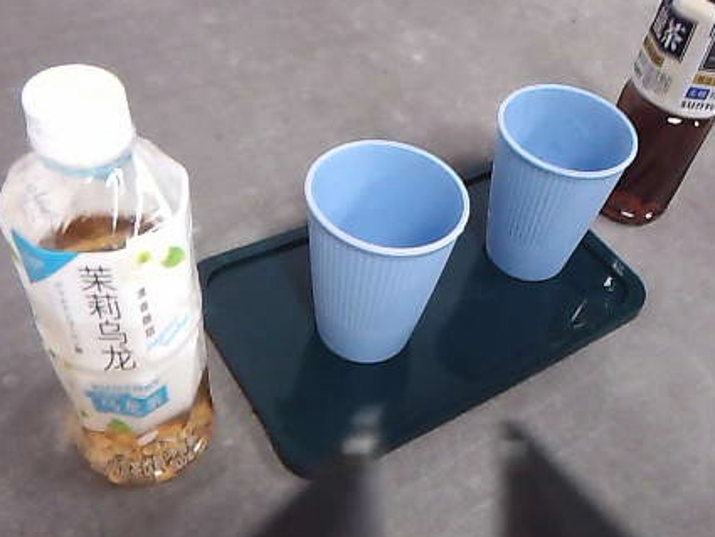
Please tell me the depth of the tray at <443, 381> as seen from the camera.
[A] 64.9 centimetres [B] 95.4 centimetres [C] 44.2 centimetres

C

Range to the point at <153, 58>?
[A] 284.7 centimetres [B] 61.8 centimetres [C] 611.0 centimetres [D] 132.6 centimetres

B

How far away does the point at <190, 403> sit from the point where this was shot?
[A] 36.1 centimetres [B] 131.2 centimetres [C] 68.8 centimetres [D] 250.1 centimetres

A

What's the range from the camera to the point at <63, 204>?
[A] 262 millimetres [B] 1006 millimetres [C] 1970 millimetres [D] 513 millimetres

A

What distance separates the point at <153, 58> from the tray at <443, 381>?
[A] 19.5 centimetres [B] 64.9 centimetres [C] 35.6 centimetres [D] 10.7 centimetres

C

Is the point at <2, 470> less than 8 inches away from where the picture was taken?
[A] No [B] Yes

A

